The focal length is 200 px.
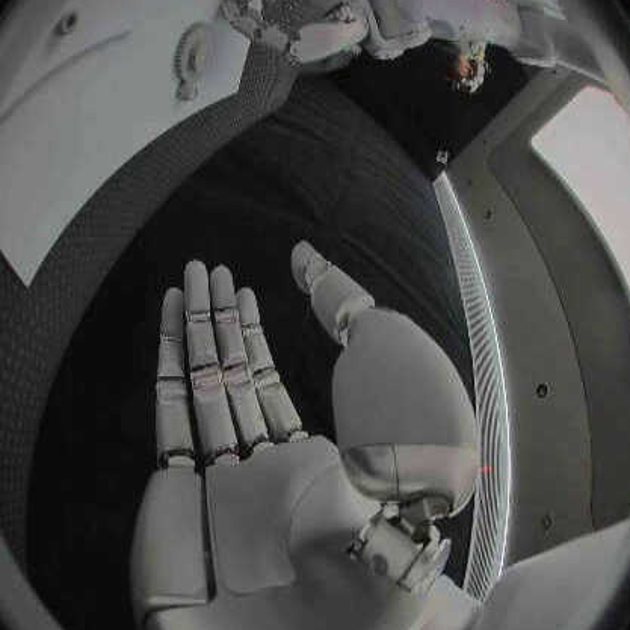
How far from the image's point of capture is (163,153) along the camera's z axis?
0.190m

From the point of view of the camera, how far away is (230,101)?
277 mm

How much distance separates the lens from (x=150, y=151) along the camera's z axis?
16.4 cm

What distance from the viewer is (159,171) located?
0.201 m

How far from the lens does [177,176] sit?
9.89 inches

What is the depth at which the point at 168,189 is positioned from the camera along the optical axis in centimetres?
24.5

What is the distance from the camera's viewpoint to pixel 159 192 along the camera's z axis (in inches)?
8.86

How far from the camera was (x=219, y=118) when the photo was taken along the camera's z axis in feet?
0.913
